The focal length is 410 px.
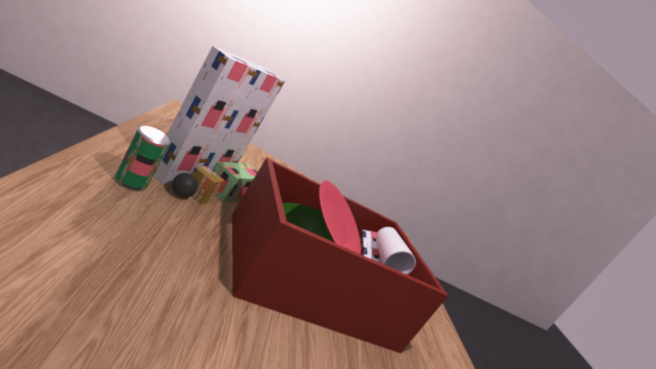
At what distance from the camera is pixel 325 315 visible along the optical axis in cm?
80.3

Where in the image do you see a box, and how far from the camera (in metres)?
[206, 184], 0.948 metres

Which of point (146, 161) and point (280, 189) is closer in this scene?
point (146, 161)

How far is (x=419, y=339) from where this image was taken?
3.286 ft

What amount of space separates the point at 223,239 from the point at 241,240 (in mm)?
64

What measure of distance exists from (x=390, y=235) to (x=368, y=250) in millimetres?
69

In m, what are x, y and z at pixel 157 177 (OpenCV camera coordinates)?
(-0.387, -0.016, 0.941)

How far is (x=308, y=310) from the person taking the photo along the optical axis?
2.588 feet

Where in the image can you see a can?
(142, 158)

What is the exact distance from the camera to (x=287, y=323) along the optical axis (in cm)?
76.0

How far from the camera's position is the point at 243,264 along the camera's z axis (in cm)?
76.4

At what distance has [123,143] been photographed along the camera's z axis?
1.000 meters

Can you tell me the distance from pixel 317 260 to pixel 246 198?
29.0 cm

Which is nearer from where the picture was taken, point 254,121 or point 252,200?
point 252,200

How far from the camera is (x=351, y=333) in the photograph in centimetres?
83.9

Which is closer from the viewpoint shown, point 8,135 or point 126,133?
point 126,133

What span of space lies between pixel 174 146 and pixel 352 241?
0.451 m

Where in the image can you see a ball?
[184,185]

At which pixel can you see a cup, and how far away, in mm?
[392, 246], 905 mm

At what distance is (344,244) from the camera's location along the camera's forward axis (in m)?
0.899

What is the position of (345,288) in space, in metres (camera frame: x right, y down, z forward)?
(0.034, 0.198, 0.786)
